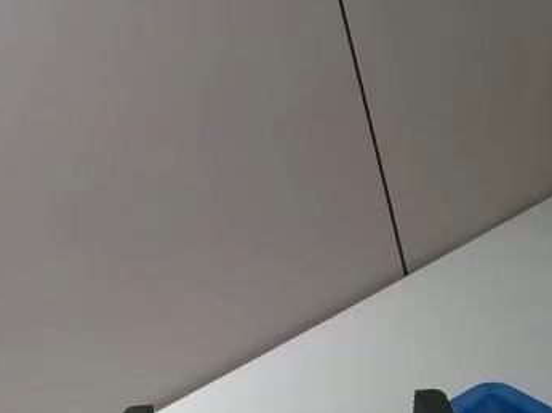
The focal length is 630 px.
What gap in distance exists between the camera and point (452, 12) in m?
0.628

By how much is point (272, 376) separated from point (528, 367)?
20.4 centimetres

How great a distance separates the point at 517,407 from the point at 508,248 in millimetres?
340

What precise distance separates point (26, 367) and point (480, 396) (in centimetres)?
32.2

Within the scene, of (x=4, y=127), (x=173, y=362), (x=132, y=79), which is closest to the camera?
(x=4, y=127)

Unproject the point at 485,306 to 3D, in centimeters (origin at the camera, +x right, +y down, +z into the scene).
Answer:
(18.7, 9.0, 57.2)

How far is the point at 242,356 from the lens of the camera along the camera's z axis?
1.857 ft

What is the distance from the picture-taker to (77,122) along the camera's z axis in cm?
46.7

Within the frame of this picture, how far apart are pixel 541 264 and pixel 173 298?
352mm

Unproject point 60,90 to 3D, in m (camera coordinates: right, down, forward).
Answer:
(-0.160, -0.086, 0.460)

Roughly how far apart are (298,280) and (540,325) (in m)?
0.208

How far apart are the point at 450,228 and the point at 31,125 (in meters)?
0.431

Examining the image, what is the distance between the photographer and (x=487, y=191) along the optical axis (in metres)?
0.688

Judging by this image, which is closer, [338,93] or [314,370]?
[314,370]

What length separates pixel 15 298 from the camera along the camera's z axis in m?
0.455

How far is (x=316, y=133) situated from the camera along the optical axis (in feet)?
1.880

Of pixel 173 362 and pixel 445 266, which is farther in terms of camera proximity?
pixel 445 266

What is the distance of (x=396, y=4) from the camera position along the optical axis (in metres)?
0.596

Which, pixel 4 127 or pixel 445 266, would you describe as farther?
pixel 445 266

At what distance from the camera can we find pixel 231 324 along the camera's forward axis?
21.85 inches

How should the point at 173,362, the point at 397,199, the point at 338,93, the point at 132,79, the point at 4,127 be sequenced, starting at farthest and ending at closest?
the point at 397,199, the point at 338,93, the point at 173,362, the point at 132,79, the point at 4,127

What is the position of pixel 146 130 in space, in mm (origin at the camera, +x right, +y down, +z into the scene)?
(-103, -60, 495)

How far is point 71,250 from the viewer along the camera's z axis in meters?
0.472
